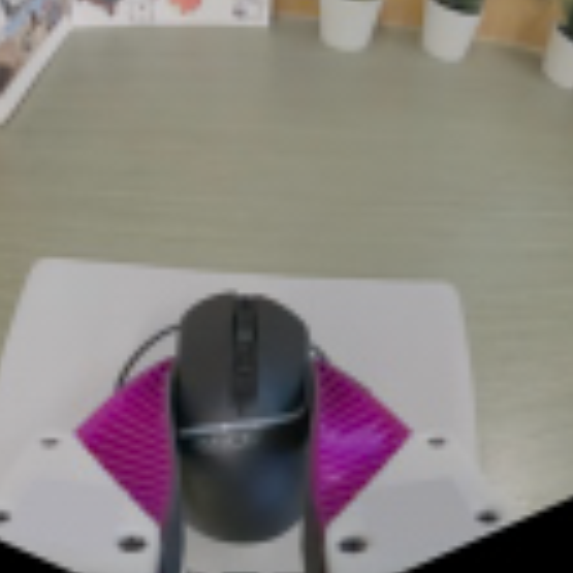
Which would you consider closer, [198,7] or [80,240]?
[80,240]

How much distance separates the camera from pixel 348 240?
10.83 inches

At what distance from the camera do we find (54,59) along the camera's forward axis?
0.348 m

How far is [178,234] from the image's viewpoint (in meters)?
0.268

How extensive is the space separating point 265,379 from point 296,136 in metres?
0.227

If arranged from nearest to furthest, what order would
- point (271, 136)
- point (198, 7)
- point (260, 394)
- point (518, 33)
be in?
1. point (260, 394)
2. point (271, 136)
3. point (198, 7)
4. point (518, 33)

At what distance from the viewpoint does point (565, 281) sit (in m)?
0.269

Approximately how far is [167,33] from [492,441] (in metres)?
0.427

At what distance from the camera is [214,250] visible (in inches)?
10.45

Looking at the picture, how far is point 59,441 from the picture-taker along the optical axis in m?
0.100

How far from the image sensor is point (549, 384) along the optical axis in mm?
235

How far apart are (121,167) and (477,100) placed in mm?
305

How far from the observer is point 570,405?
22.9cm

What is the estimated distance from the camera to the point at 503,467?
0.213m

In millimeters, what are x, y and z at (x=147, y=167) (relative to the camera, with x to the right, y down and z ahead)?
(-95, -80, 291)

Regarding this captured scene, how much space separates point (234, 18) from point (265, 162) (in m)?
0.188

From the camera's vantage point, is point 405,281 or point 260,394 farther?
point 405,281

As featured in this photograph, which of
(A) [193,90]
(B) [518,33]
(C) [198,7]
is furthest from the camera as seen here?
(B) [518,33]

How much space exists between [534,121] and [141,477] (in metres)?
0.407

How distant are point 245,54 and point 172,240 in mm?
202

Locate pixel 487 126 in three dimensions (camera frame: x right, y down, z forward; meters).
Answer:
(0.173, -0.125, 0.337)

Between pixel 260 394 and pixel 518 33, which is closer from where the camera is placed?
pixel 260 394

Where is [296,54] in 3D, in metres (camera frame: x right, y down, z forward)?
(0.013, -0.204, 0.364)
